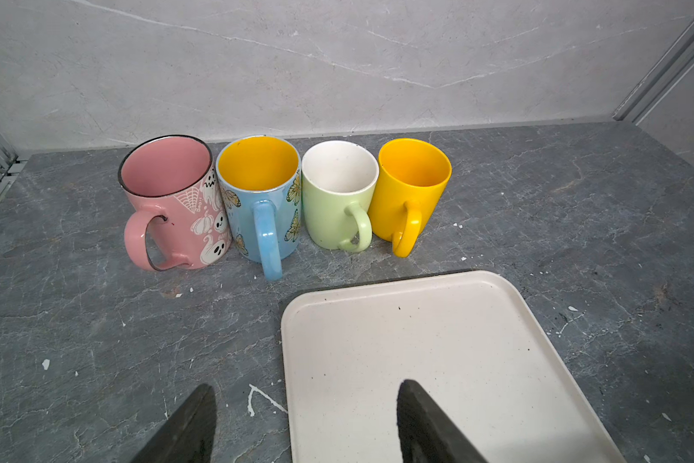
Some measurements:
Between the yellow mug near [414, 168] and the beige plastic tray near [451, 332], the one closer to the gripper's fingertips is the beige plastic tray.
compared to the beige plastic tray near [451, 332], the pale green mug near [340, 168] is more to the left in this shot.
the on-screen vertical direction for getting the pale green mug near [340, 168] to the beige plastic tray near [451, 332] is down
